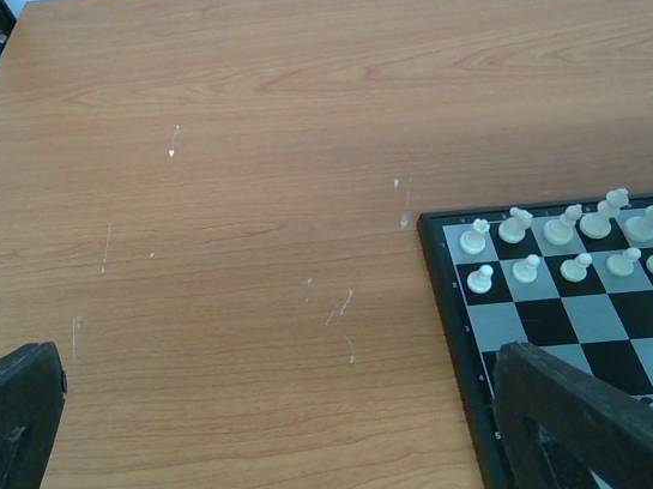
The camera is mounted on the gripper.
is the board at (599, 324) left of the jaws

no

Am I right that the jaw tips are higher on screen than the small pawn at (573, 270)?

no

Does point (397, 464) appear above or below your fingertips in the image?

below

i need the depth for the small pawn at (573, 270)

0.32 m

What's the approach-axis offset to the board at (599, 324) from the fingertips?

0.17 m

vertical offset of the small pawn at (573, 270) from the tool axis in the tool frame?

down: 0.10 m

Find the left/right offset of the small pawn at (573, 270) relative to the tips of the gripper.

right: 0.20 m

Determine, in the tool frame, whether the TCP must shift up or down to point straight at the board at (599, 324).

down

